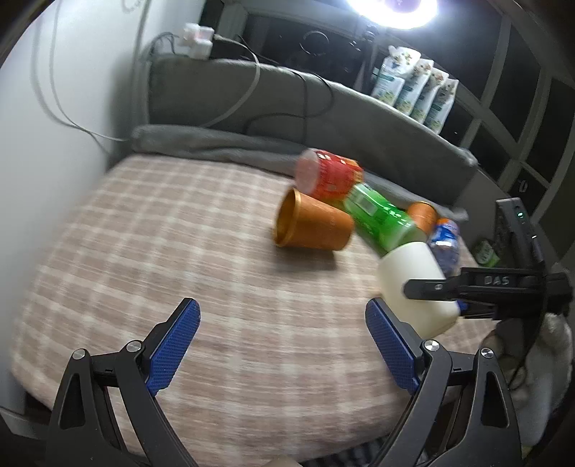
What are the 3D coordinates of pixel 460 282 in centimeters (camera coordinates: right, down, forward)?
(12.7, 3.1, 11.8)

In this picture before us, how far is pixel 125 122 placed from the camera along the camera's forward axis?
343 millimetres

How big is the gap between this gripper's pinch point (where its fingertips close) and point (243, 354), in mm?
77

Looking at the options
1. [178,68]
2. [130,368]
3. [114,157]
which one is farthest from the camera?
[114,157]

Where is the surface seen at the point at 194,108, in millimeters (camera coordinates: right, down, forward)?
(-173, -257, 355)

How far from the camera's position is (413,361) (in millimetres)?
61

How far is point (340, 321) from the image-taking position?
0.695ft

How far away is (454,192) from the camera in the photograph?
46.6cm

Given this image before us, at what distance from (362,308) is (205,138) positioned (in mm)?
374

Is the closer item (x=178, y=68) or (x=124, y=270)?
(x=124, y=270)

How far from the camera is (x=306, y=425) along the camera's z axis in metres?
0.129

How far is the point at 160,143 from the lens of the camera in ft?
1.114

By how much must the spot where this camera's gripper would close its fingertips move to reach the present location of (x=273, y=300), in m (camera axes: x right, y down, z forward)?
(-0.009, 0.025, 0.082)

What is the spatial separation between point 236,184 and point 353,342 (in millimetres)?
281

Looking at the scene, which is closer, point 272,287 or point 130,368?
point 130,368

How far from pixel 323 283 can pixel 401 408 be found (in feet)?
0.555

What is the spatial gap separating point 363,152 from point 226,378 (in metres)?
0.455

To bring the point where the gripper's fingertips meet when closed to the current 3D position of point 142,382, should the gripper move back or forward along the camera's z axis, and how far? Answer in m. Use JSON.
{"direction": "back", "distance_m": 0.081}

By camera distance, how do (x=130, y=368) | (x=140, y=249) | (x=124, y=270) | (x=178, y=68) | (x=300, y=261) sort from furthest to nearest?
(x=178, y=68), (x=300, y=261), (x=140, y=249), (x=124, y=270), (x=130, y=368)

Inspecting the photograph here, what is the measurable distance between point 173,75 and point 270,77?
0.628 feet

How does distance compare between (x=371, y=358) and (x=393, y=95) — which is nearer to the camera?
(x=371, y=358)

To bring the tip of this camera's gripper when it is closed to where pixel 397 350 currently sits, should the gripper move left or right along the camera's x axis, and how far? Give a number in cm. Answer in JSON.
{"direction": "right", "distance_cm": 4.6}

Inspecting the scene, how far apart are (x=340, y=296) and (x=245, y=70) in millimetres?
400

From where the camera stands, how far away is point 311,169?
328 mm

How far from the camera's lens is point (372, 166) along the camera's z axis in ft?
1.441

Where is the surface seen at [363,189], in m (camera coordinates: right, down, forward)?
(0.128, -0.080, 0.332)

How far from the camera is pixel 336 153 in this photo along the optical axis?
0.425 metres
